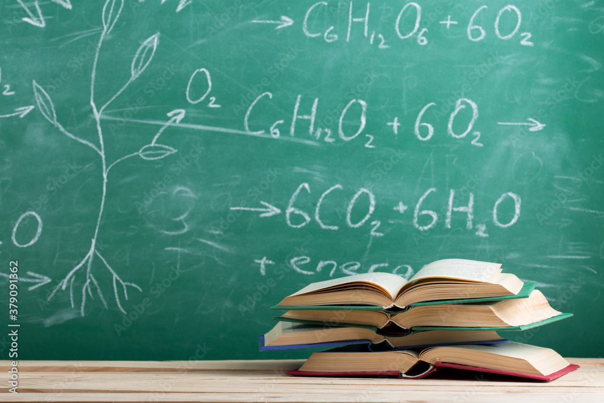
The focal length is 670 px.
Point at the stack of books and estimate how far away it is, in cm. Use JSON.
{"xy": [419, 322], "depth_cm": 65.0}
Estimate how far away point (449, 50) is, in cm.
95.4
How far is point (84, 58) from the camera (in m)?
0.955
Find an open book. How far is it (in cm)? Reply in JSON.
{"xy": [436, 359], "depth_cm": 63.6}
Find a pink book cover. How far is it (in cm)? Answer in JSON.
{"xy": [430, 371], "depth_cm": 63.5}
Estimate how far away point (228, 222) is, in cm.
94.9
